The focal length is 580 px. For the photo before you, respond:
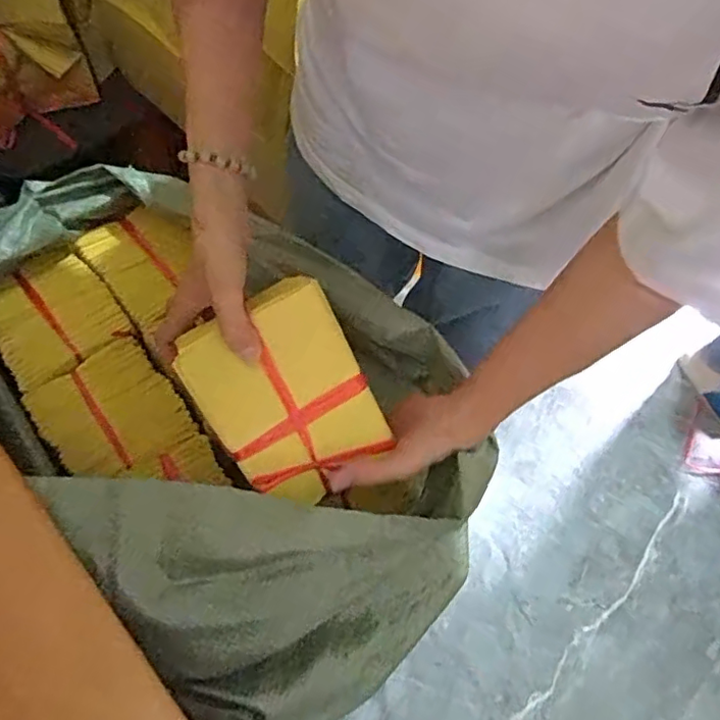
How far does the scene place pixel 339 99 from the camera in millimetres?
525

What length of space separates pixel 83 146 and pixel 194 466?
0.753 metres

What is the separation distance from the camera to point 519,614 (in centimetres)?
110.0

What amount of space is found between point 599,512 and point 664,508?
0.475 feet

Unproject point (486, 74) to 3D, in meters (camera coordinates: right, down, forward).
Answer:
(0.069, -0.155, 0.317)

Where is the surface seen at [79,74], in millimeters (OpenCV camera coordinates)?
(-461, -468, 958)

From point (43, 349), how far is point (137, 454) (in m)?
0.146

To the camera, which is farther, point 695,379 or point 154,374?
point 695,379

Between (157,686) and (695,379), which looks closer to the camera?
(157,686)

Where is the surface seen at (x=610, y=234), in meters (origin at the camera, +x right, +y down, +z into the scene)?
(0.162, -0.081, 0.377)

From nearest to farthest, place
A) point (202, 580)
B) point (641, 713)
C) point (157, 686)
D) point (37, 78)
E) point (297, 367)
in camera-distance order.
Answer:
point (157, 686) < point (202, 580) < point (297, 367) < point (37, 78) < point (641, 713)

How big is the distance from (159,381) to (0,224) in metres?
0.227

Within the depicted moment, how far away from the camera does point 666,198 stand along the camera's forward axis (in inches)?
11.97

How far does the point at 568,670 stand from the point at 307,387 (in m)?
0.903

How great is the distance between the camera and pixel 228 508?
1.427 ft

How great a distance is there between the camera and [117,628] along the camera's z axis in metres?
0.382

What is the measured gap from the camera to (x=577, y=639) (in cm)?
109.2

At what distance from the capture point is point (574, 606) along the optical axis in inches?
43.93

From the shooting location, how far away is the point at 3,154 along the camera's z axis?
95.9 centimetres

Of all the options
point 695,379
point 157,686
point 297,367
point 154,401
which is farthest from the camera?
point 695,379

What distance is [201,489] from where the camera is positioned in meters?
0.432

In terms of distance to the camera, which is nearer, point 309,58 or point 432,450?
point 432,450

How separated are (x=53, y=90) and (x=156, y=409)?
2.238 feet
